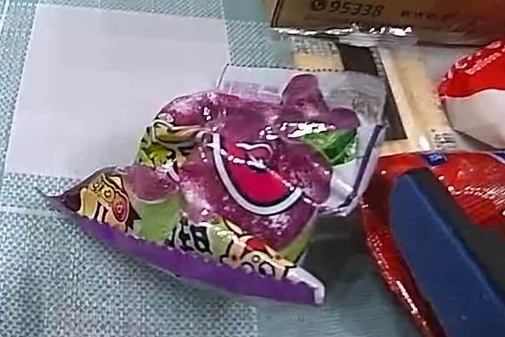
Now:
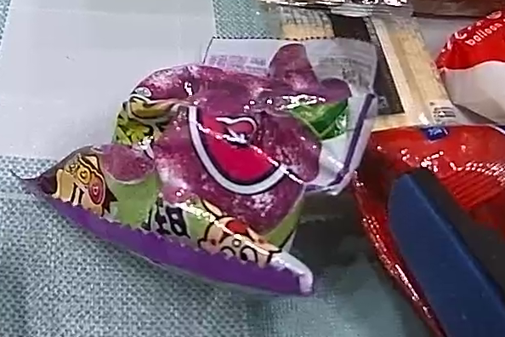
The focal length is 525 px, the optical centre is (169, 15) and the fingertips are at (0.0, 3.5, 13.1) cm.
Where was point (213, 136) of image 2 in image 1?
[234, 162]
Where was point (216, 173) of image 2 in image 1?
[237, 195]
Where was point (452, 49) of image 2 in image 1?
[453, 78]
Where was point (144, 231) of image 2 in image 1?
[168, 248]
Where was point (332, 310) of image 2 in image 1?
[337, 322]
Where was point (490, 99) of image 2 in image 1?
[488, 125]
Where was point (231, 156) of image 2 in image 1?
[251, 179]
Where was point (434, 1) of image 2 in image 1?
[437, 31]
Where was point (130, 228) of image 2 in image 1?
[155, 244]
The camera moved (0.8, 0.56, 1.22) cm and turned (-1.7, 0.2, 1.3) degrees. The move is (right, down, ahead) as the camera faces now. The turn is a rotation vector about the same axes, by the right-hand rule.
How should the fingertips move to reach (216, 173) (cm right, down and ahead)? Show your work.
Same point in image 1: (237, 195)
Lens distortion: too large to triangulate
Depth ≈ 13.9 cm
Right of the camera = (x - centre x) * depth / focal length = (216 - 169) * 13.9 / 525 = 1.2 cm
Down from the camera = (y - centre y) * depth / focal length = (173 - 15) * 13.9 / 525 = 4.2 cm
Offset = (right, down, depth) - fingertips = (1.2, 4.2, 13.9) - (0.0, 3.5, 13.1) = (1.2, 0.7, 0.8) cm
Between the fingers? maybe
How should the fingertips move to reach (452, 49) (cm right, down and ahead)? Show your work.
Same point in image 1: (453, 78)
Lens distortion: too large to triangulate
Depth ≈ 24.3 cm
Right of the camera ≈ 14.7 cm
Down from the camera ≈ 1.8 cm
Offset = (right, down, depth) - fingertips = (14.7, 1.8, 24.3) - (0.0, 3.5, 13.1) = (14.7, -1.7, 11.2) cm
Between the fingers? no
